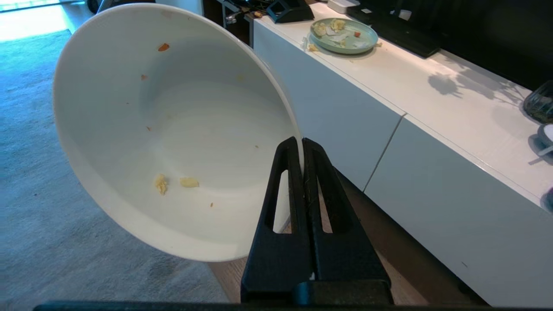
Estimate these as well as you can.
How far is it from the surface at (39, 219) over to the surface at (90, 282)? 28.4 centimeters
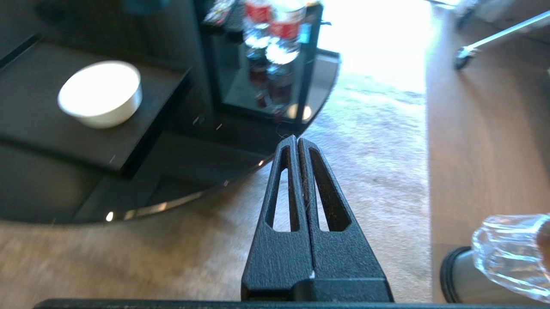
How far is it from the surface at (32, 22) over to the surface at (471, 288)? 123.0 centimeters
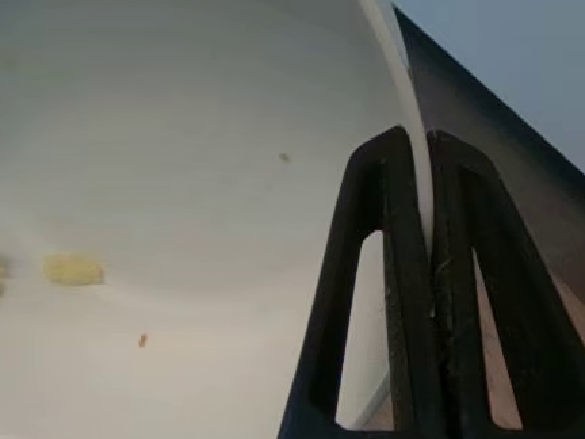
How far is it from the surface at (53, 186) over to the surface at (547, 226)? 91.1 centimeters
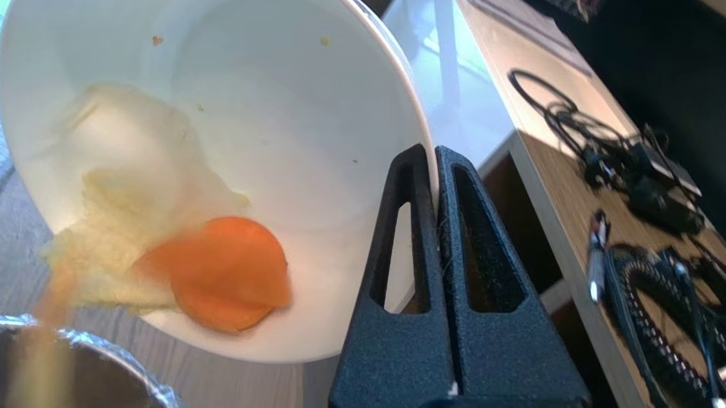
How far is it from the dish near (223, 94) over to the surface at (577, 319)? 30.0 centimeters
